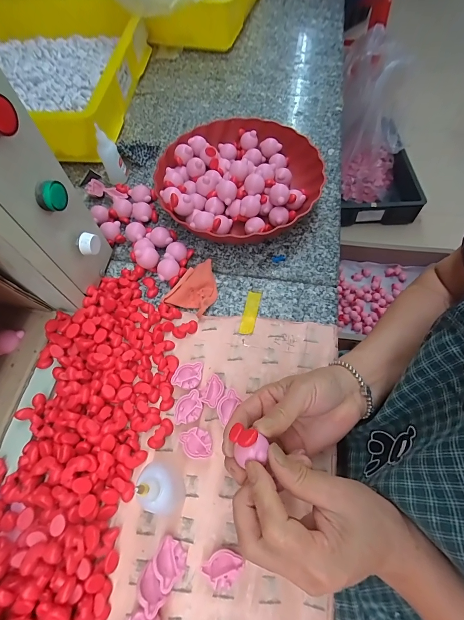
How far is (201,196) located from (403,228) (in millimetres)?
1317

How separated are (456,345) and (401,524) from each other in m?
0.14

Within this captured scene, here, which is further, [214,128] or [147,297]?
[214,128]

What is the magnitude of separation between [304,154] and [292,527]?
1.588ft

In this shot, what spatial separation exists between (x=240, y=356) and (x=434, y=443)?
199 mm

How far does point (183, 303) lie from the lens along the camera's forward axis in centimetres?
39.8

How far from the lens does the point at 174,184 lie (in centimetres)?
45.8

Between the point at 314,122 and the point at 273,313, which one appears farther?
the point at 314,122

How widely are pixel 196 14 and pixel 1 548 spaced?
3.068 ft

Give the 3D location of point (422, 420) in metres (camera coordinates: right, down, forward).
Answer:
(0.163, 0.095, 0.265)

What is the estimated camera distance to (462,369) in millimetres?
239

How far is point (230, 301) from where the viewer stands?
0.41 metres

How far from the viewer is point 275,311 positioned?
396mm

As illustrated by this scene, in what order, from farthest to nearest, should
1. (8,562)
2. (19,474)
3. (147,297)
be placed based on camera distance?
(147,297) → (19,474) → (8,562)

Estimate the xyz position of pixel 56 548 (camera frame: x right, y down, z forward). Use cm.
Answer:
(-15.0, 20.3, 26.5)

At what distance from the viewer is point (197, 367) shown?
0.35 metres

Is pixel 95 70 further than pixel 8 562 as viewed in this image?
Yes

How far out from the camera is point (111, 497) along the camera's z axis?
0.29 meters

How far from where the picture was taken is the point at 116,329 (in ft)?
1.23

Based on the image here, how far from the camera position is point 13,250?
0.28 metres

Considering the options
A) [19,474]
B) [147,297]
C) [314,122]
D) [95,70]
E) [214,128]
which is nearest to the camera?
[19,474]

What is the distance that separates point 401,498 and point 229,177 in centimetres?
43.3

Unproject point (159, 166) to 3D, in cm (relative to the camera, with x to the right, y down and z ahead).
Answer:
(-11.0, -21.7, 46.8)
